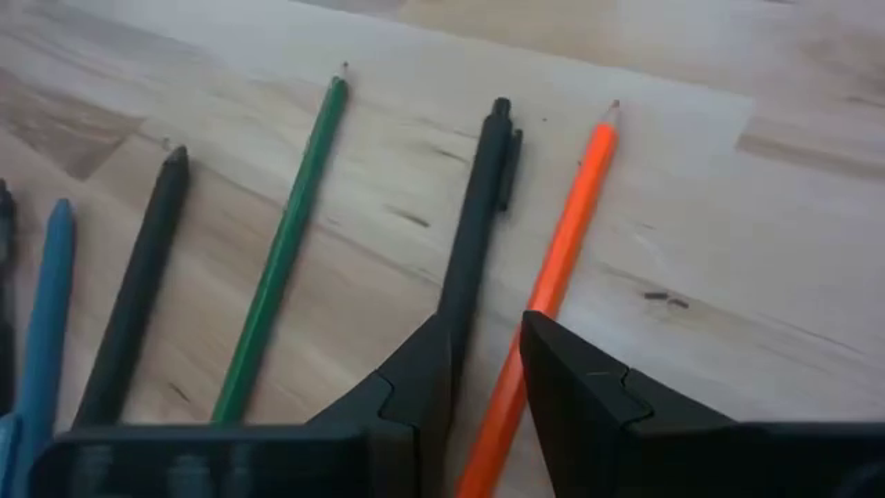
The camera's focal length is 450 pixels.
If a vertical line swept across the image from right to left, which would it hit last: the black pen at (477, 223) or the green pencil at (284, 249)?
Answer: the green pencil
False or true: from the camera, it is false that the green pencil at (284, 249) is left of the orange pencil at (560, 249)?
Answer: false
